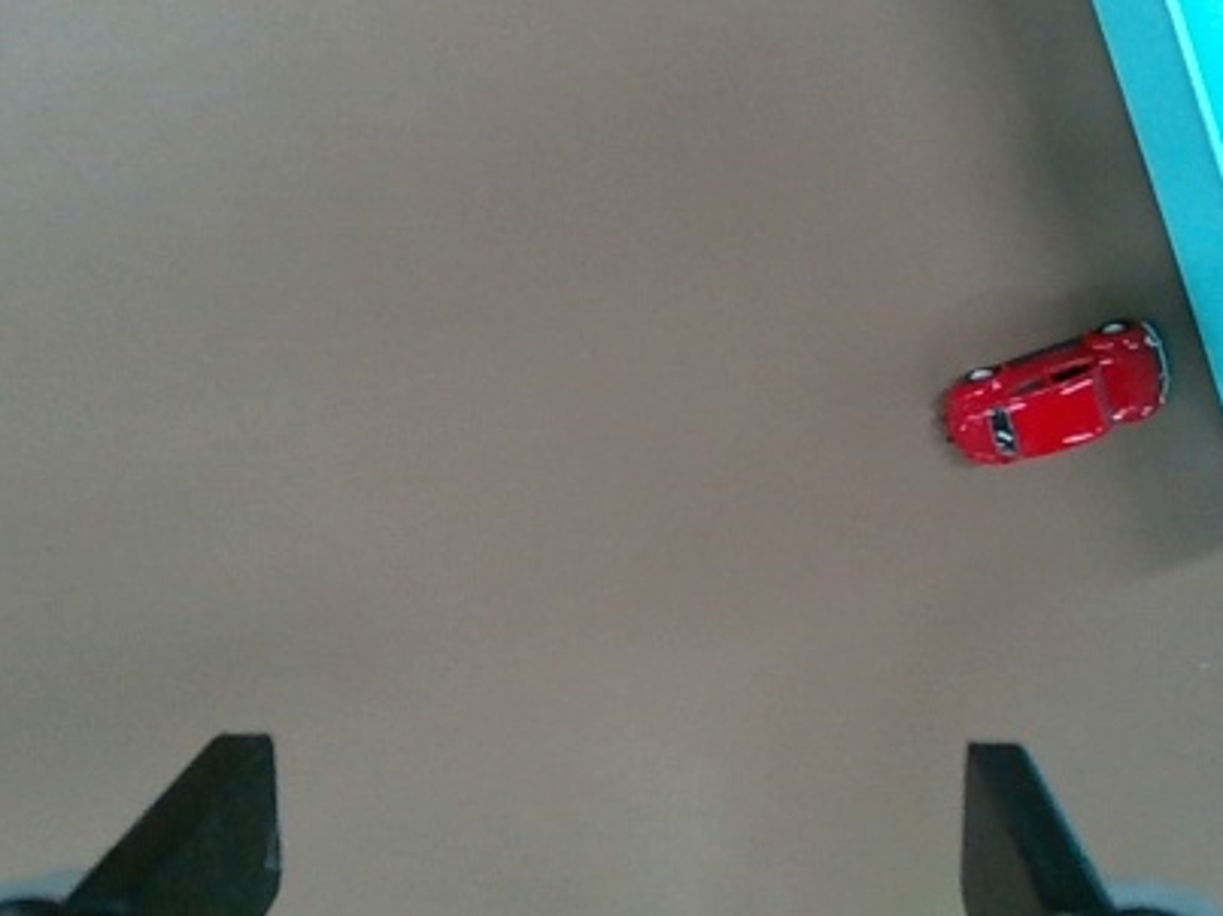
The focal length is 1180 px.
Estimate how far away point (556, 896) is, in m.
0.644
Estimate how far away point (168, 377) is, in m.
0.549
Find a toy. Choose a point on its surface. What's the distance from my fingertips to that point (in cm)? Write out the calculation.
Where the fingertips would meet: pixel (630, 765), depth ≈ 16.4 cm
Toy: pixel (1054, 395), depth ≈ 55.2 cm
Forward = object depth - fingertip depth = 55.2 - 16.4 = 38.8 cm
Right of the fingertips ≈ 17.4 cm
Down from the fingertips ≈ -3.3 cm
Total distance = √(forward² + right² + down²) = √(38.8² + 17.4² + (-3.3)²) = 42.7 cm
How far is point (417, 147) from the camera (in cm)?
52.8
